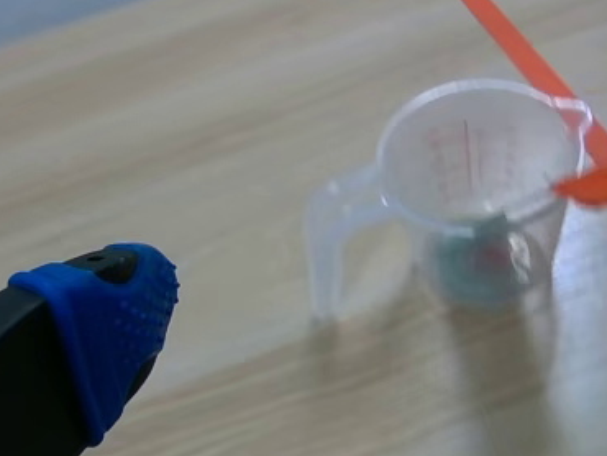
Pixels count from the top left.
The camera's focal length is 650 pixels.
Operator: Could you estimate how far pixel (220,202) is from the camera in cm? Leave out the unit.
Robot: 42.5
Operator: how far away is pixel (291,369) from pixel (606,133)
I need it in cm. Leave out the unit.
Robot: 24.1
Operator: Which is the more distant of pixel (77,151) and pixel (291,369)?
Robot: pixel (77,151)
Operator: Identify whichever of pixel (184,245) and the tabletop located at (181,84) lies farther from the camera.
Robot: tabletop located at (181,84)
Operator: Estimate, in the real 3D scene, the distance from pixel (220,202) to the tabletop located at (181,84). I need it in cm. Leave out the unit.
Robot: 13.4
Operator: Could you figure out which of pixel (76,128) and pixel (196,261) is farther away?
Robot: pixel (76,128)
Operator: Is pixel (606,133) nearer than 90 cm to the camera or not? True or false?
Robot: True.
